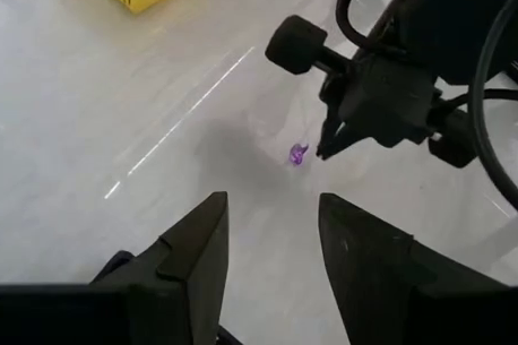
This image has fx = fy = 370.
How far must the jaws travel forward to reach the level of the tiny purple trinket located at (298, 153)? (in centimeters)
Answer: 27.4 centimeters.
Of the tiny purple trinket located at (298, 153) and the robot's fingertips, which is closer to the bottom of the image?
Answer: The robot's fingertips.
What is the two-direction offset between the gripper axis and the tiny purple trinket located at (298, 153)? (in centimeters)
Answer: Right: 4.9 centimeters, down: 8.8 centimeters.
